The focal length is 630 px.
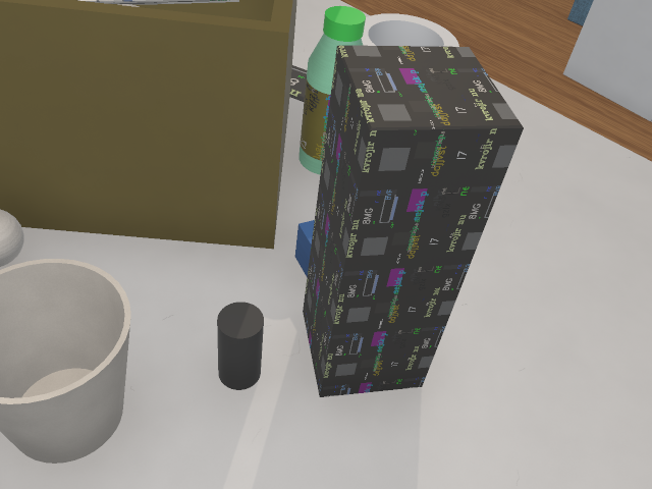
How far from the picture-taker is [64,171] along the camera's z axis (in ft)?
1.369

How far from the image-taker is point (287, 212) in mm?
495

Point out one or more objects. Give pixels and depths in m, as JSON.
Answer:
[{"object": "cylinder", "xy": [239, 344], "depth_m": 0.346}, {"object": "cup", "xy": [56, 351], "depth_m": 0.362}, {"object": "box", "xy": [399, 209], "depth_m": 0.278}]

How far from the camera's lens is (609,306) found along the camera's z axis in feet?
1.513

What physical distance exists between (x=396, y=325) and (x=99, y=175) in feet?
0.733

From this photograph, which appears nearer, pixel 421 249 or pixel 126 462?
pixel 421 249

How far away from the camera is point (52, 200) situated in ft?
1.427

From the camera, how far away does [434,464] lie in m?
0.359

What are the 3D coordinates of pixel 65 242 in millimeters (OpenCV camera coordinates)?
(-185, -1, 447)

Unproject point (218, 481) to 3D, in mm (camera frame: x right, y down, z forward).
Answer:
(-58, 127, 338)

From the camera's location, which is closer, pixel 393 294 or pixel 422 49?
pixel 422 49

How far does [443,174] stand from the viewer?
268 millimetres

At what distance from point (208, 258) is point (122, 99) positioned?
0.128 meters

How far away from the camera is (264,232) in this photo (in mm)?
454

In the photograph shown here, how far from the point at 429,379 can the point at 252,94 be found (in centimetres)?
20.8

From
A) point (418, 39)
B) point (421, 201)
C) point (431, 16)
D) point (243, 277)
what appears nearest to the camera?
point (421, 201)

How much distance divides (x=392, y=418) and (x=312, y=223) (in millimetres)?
143

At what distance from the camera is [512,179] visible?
0.557 m
